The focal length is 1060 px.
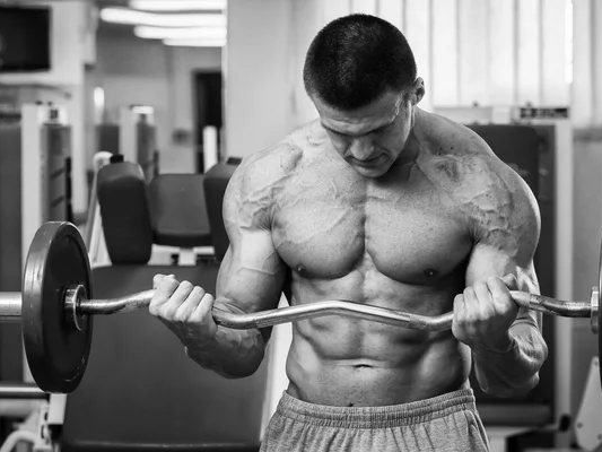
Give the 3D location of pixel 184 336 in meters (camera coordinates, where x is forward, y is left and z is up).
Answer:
(1.88, 0.21, -0.20)

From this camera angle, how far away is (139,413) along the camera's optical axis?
11.2 ft

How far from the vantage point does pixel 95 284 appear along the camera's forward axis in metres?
3.54

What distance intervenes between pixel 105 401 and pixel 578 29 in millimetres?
3014

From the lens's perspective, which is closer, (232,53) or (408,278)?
(408,278)

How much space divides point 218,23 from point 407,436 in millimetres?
6021

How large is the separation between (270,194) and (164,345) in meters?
1.55

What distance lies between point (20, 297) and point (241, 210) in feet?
1.57

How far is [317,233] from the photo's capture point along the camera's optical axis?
208 cm

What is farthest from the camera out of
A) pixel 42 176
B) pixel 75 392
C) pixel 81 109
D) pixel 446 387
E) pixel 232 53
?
pixel 81 109

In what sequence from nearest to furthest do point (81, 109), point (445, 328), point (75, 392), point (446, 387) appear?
point (445, 328) < point (446, 387) < point (75, 392) < point (81, 109)

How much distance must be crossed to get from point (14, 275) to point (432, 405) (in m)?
3.19

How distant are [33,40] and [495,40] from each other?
14.3 feet

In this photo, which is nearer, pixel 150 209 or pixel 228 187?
pixel 228 187

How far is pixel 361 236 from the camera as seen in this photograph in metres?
2.09

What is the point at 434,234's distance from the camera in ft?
6.68

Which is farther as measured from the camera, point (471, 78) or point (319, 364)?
point (471, 78)

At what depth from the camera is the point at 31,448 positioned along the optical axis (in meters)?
4.20

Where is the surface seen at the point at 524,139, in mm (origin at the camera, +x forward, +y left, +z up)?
(4527, -957, 370)

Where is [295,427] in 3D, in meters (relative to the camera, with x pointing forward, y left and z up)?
(2.09, 0.01, -0.40)

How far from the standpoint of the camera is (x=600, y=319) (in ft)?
5.47

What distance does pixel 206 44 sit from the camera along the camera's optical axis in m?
7.83

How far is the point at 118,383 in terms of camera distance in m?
3.47
